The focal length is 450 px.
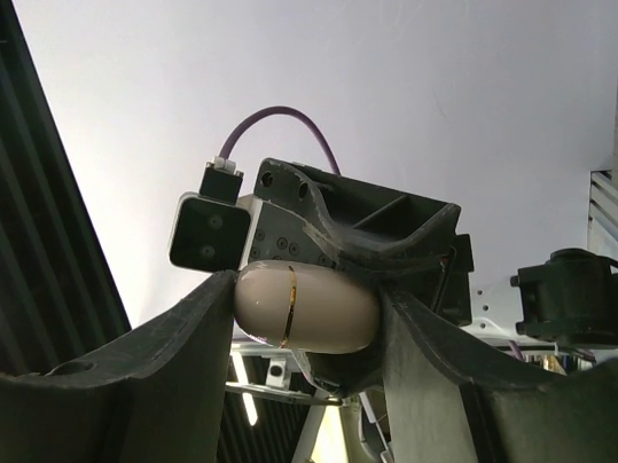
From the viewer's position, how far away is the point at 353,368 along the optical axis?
141 millimetres

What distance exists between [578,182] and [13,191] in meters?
2.149

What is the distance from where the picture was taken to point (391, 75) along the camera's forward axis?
0.675 metres

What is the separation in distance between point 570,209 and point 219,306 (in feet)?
2.338

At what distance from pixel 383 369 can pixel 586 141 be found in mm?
666

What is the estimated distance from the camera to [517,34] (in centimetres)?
61.6

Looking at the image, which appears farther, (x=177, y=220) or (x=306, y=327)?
(x=177, y=220)

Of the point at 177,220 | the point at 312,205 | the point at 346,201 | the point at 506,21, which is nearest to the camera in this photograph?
the point at 312,205

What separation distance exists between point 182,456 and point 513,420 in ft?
0.210

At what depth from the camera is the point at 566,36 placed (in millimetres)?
601

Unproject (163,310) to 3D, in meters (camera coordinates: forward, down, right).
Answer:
(0.951, 0.166, -0.308)

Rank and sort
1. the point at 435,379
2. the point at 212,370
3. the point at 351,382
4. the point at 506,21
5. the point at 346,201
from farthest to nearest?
the point at 506,21 → the point at 346,201 → the point at 351,382 → the point at 212,370 → the point at 435,379

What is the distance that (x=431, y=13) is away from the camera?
0.632m

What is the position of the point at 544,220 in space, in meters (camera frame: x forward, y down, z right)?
(0.702, -0.017, 0.372)

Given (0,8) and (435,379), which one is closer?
(435,379)

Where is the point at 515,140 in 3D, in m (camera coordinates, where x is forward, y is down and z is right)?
(0.668, -0.137, 0.310)

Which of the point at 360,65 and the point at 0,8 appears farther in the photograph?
the point at 0,8

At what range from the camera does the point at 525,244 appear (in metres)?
0.722

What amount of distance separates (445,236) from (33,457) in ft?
0.484

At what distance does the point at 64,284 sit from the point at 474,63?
2.267 m

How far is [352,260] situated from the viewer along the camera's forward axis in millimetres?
131

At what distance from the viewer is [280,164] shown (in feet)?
0.716

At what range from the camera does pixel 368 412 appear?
0.731 metres
